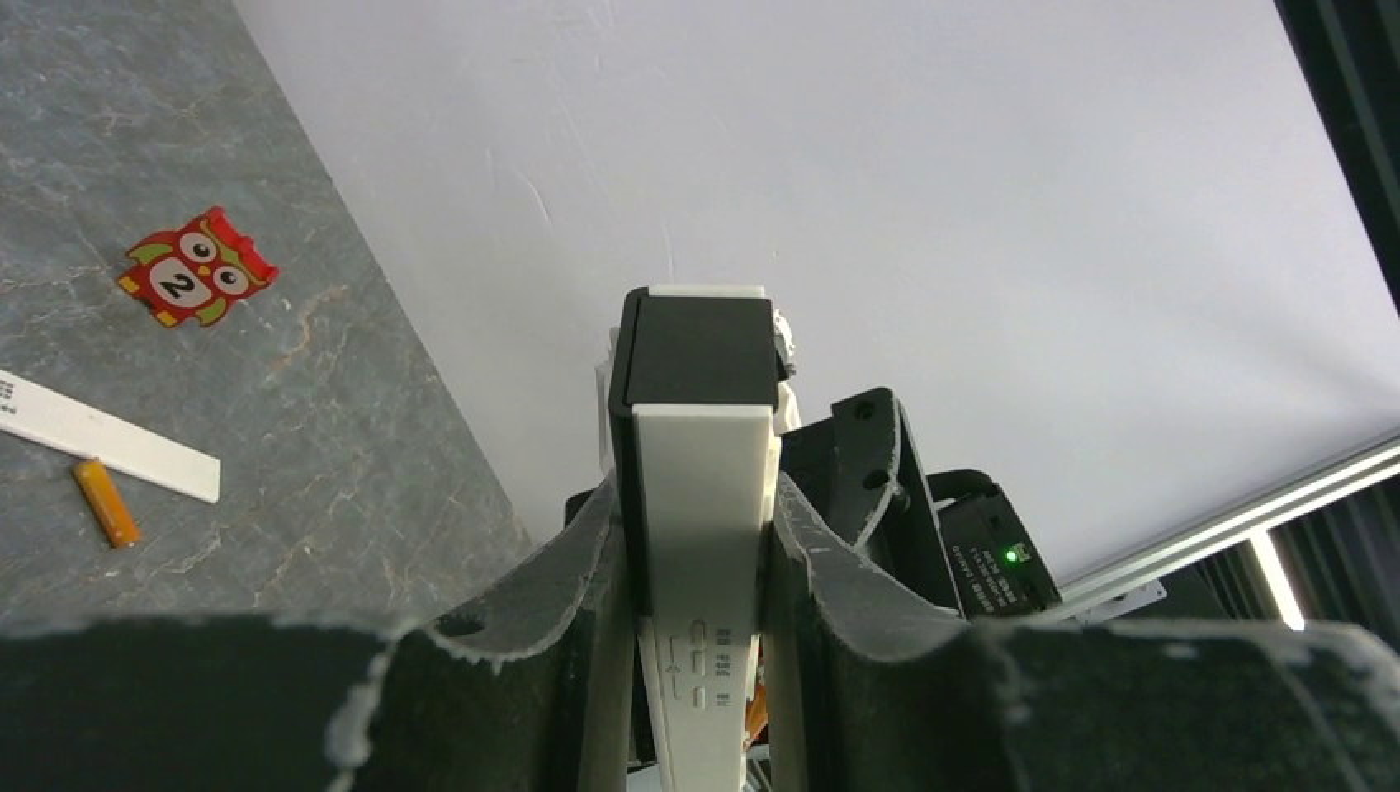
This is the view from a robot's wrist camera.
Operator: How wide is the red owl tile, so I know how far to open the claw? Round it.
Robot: About 0.07 m
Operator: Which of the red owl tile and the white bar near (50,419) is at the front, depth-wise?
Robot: The white bar
